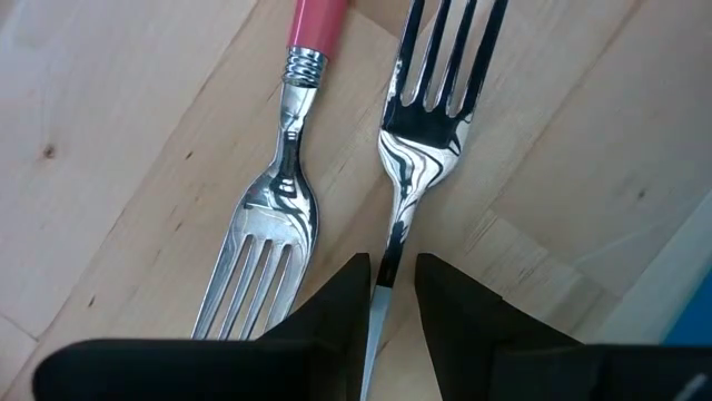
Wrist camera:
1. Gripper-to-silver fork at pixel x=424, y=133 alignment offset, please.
right by 0.3 in / up by 1.6 in
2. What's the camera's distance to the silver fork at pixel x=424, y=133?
3.9 in
